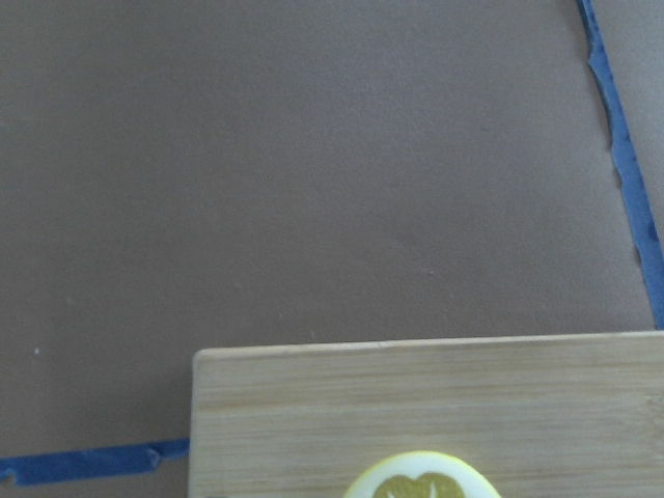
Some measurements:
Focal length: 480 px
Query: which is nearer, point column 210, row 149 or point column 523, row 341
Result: point column 523, row 341
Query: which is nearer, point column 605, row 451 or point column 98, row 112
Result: point column 605, row 451
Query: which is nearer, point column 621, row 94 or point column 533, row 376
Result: point column 533, row 376
